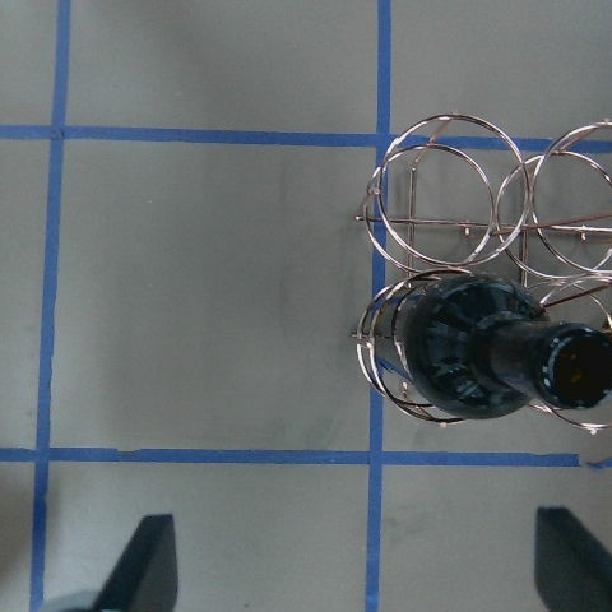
Input: Which way should you move, and how far in each direction, so you point directly at the bottle at (x=471, y=338)? Roughly is fine. Reply in plain English.
Output: To face the bottle at (x=471, y=338) head-on, the hand should translate 6 centimeters to the right and 4 centimeters up.
Input: What's the approach distance from the fingertips to the bottle at (x=471, y=338)? Roughly is fine. Reply in plain English.
Output: The gripper's remaining advance to be level with the bottle at (x=471, y=338) is 10 centimeters.
